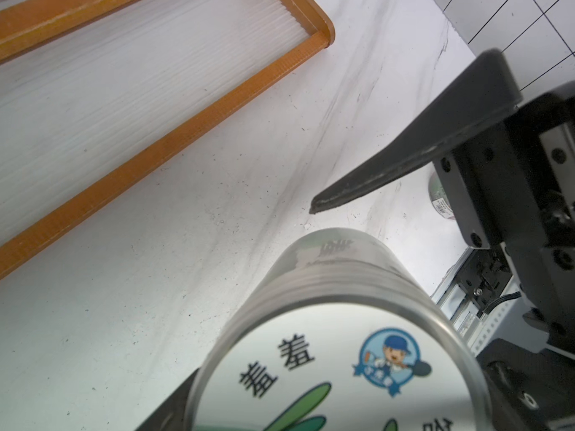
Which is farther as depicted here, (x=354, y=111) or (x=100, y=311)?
(x=354, y=111)

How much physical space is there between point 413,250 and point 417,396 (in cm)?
35.1

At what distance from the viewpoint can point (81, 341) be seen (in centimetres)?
30.7

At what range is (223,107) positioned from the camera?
1.189 ft

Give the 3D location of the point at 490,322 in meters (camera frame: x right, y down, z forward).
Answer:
(0.303, 0.151, 0.379)

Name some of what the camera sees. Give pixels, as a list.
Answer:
- clear cylindrical plastic seed container (337,382)

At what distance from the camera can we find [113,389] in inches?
11.92

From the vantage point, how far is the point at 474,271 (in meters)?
0.381

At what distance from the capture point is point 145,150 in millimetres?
343

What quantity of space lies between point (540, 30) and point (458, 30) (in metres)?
0.143

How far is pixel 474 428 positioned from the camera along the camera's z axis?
0.061 metres

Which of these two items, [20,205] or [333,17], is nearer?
[20,205]

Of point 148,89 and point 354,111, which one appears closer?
point 148,89

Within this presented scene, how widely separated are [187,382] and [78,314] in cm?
28.1

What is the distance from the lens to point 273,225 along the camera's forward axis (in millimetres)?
357

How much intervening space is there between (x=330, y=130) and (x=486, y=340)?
0.365 meters

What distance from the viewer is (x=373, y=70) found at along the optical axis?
42.8 cm

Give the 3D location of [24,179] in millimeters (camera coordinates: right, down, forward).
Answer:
(-250, -33, 326)
